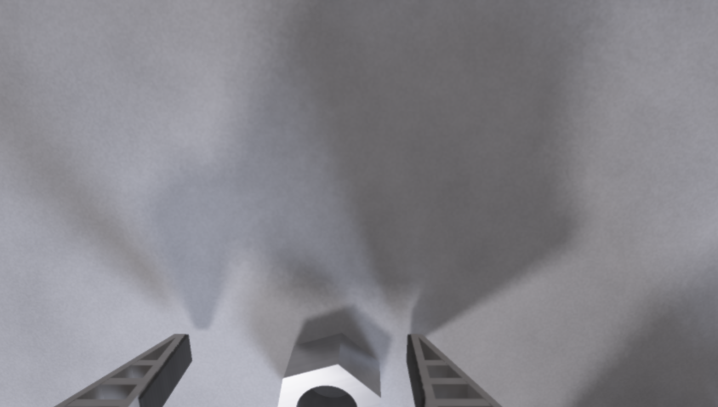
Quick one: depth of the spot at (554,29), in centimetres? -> About 8.2 centimetres.
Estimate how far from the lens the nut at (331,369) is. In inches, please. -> About 3.6 inches.
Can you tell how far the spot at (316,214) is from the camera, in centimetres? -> About 9.5 centimetres.
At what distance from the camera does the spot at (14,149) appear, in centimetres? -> About 9.2 centimetres.
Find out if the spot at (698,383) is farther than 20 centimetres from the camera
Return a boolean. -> False
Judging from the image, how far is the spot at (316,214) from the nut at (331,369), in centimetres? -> About 3.9 centimetres.
